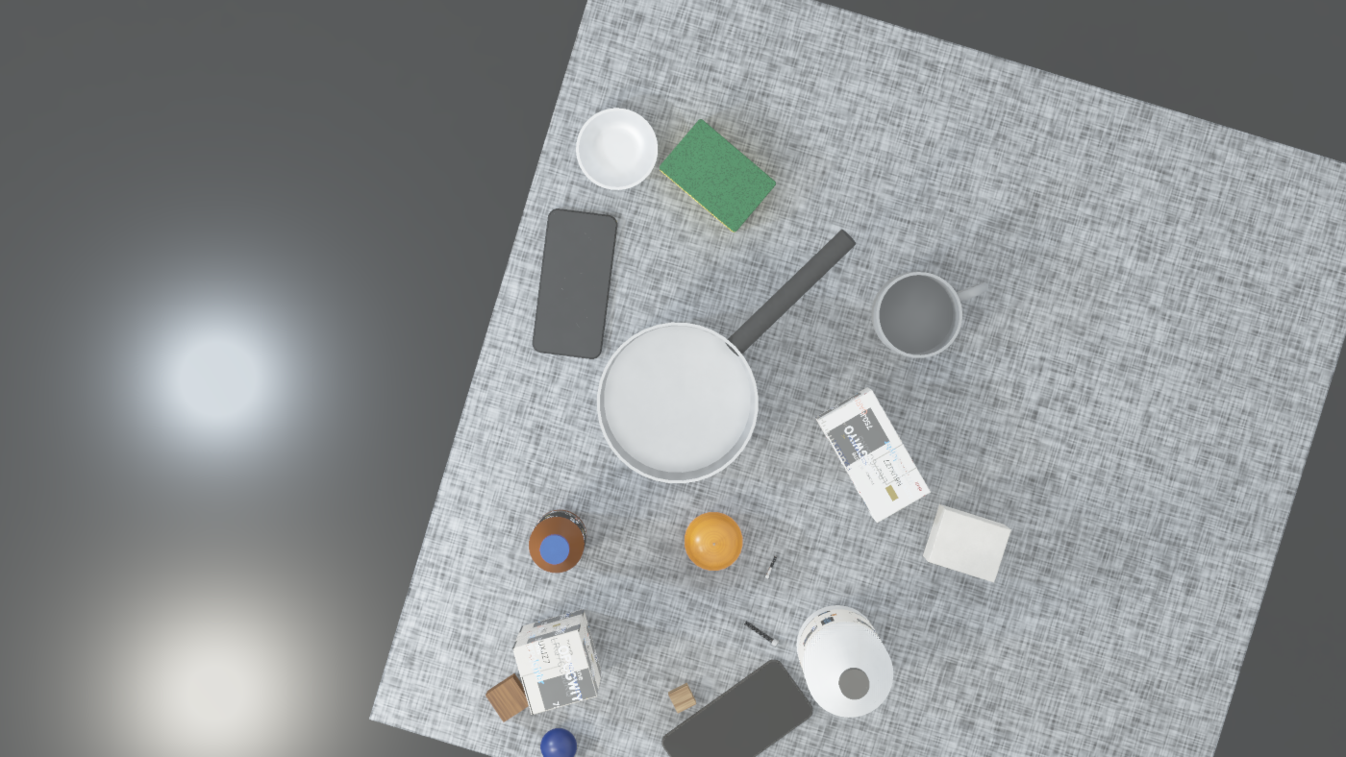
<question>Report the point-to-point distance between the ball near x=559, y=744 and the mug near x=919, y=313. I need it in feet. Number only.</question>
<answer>2.0</answer>
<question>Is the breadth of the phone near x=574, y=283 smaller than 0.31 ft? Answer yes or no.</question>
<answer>yes</answer>
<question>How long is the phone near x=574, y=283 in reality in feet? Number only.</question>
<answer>0.5</answer>
